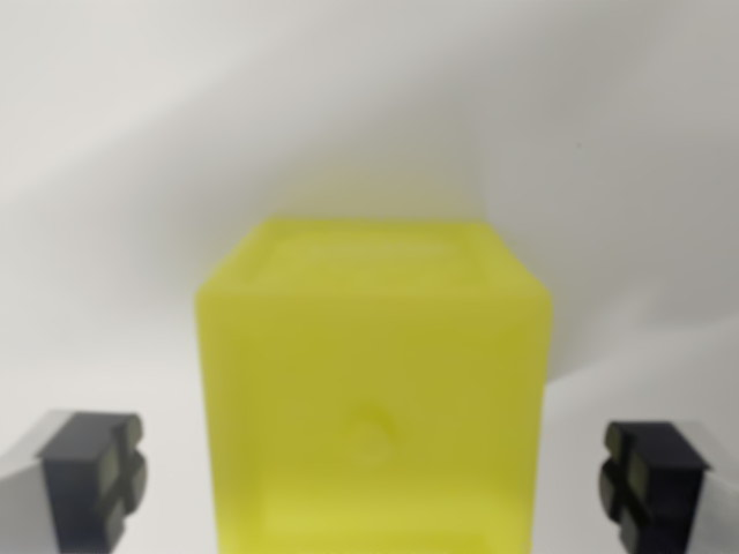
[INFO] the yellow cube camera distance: 3.6 inches.
